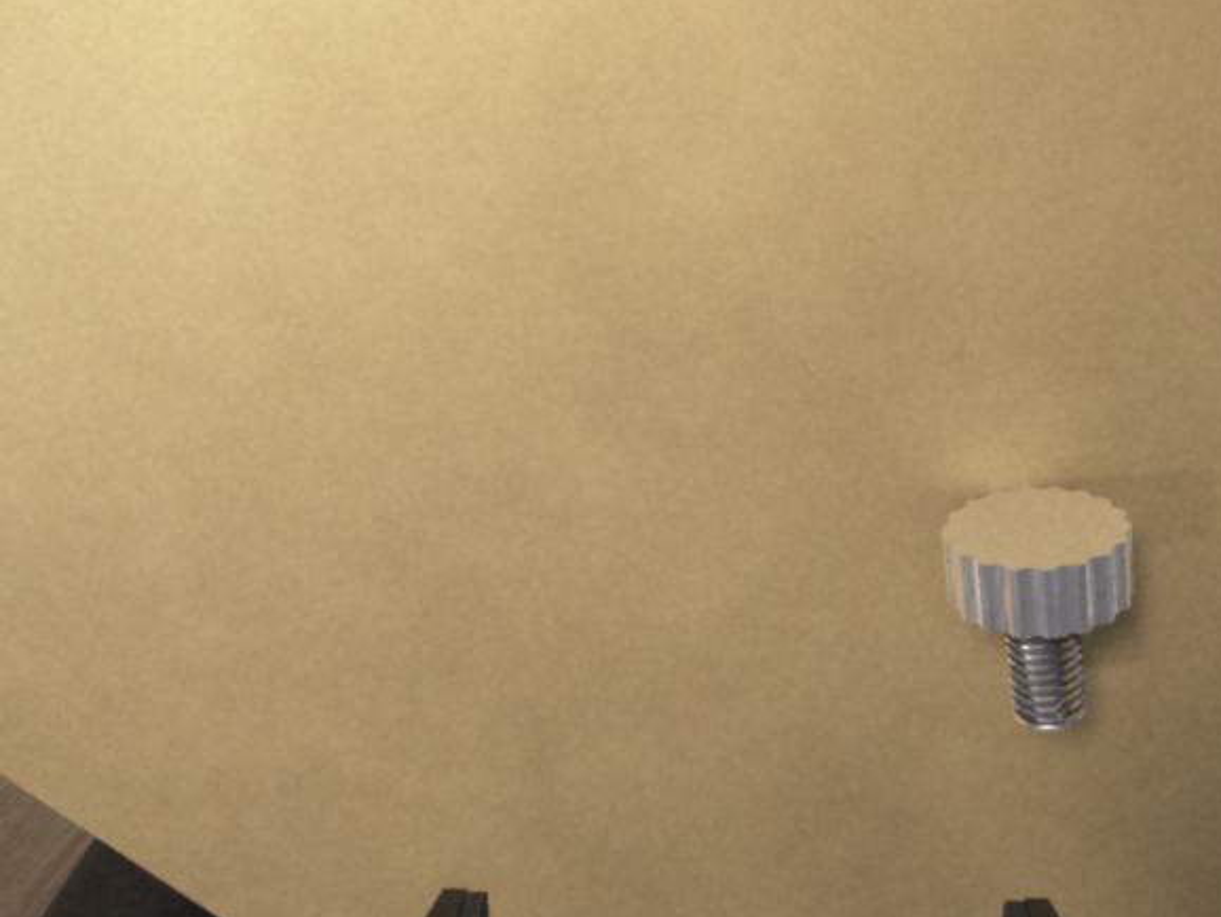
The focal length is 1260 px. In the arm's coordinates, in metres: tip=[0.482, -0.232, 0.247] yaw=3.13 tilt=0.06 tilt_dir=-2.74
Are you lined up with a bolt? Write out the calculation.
Bolt: at (1040, 588)
Spot straight below the gripper: (718, 415)
Gap right in the picture: about 0.061 m
Gap up in the picture: about -0.022 m
Picture right, in the arm's axes = (cos(yaw), sin(yaw)) = (cos(3.13), sin(3.13)) = (-1.000, 0.012)
Picture up, in the arm's axes = (-sin(yaw), cos(yaw)) = (-0.012, -1.000)
Move = gap right * picture right + gap up * picture up = 0.061 * (-1.000, 0.012) + (-0.022) * (-0.012, -1.000) = (-0.061, 0.023) m
Goal = tip + move = (0.482, -0.232) + (-0.061, 0.023) = (0.421, -0.209) m
Distance to move = sqrt((-0.061)^2 + 0.023^2) = 0.065 m
Lined up (within 0.02 m)? 0.065 >= 0.02, so no
